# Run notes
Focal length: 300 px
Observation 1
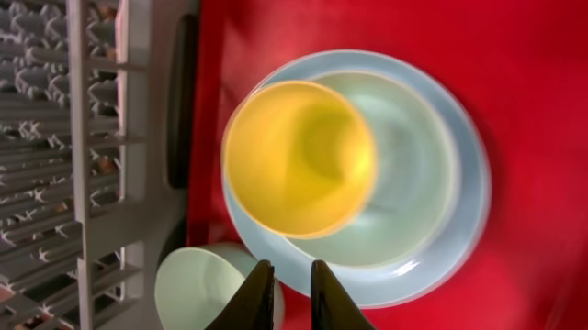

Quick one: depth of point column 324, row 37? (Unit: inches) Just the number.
8
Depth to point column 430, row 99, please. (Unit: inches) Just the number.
7
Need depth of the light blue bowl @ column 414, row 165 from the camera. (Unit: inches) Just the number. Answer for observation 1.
8
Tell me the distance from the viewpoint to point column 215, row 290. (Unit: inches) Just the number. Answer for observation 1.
11
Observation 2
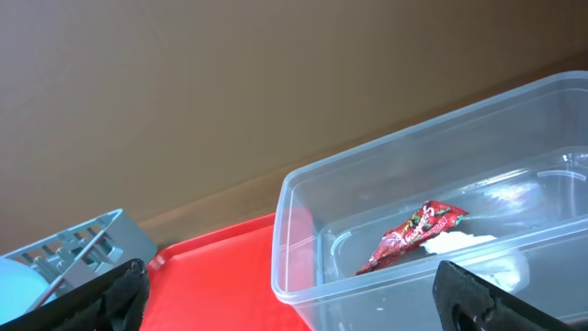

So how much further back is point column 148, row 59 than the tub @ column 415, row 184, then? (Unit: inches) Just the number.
8
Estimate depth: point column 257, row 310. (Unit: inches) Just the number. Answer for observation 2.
13
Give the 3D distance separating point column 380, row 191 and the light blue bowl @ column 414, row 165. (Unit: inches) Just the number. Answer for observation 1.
1
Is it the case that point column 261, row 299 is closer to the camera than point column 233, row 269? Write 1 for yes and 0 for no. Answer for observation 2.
1
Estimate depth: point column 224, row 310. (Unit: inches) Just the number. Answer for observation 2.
14
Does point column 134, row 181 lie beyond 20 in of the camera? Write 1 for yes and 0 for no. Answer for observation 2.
1
